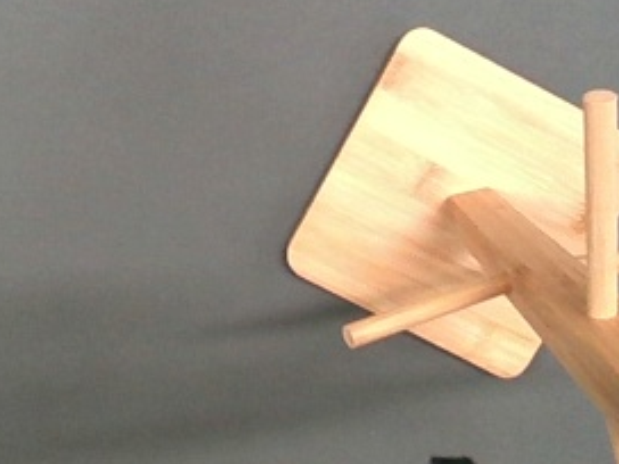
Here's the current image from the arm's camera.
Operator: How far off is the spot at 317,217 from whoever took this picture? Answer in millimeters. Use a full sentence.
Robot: The spot at 317,217 appears at a camera distance of 515 mm.
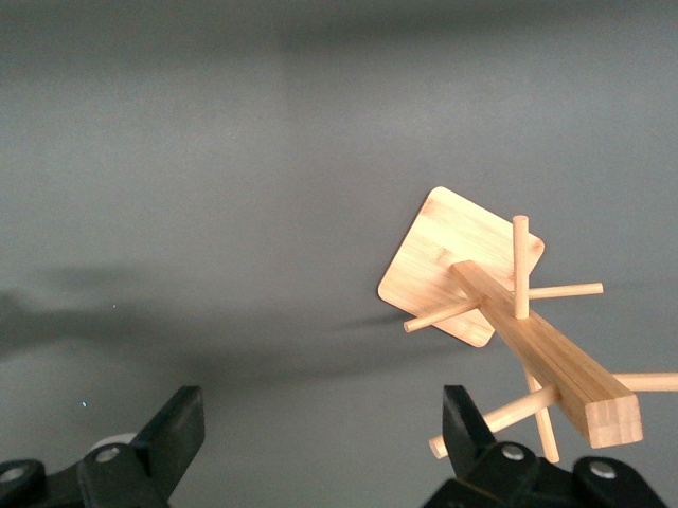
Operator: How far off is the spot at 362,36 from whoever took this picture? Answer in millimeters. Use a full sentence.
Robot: The spot at 362,36 appears at a camera distance of 481 mm.
